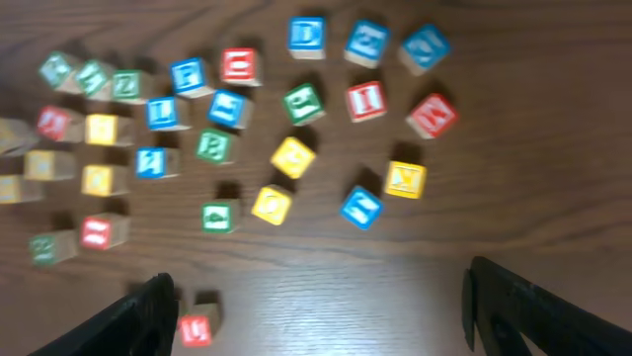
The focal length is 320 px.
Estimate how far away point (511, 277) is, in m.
0.078
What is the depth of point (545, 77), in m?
0.301
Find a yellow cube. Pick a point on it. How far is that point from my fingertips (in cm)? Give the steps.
Where the fingertips would meet: at (312, 294), depth: about 9.5 cm
Yellow cube: at (292, 157), depth: about 30.6 cm
Ahead = object depth - fingertip depth = 30.6 - 9.5 = 21.1 cm
Right of the fingertips: about -1.9 cm
Down from the fingertips: about -5.3 cm
Straight-line distance = sqrt(ahead^2 + right^2 + down^2) = sqrt(21.1^2 + (-1.9)^2 + (-5.3)^2) = 21.8 cm
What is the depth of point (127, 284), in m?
0.371
